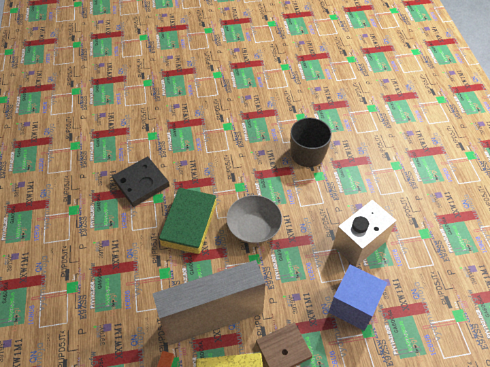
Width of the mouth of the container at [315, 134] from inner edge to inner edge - 2.9 in
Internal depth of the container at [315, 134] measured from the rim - 2.4 in
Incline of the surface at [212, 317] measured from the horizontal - 90 degrees
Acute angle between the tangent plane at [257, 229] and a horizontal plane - 0 degrees
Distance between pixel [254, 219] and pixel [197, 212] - 4.1 in
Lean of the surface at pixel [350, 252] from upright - 0 degrees
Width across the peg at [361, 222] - 1.1 in
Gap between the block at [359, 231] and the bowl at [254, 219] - 3.7 in
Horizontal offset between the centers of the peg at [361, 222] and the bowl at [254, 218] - 6.9 in
